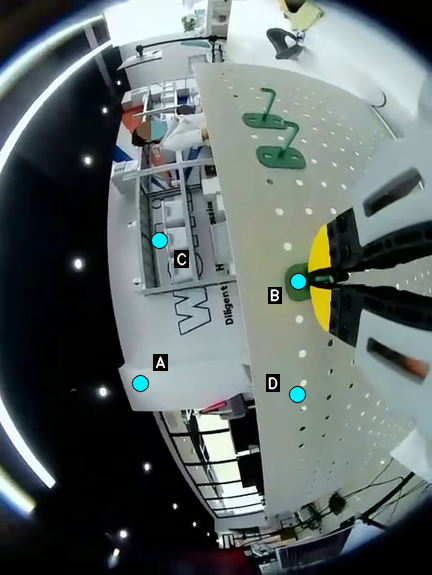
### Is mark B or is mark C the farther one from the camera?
Mark C.

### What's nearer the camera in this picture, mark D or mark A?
Mark D.

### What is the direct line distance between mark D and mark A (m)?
2.64 m.

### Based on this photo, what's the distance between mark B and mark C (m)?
2.66 m.

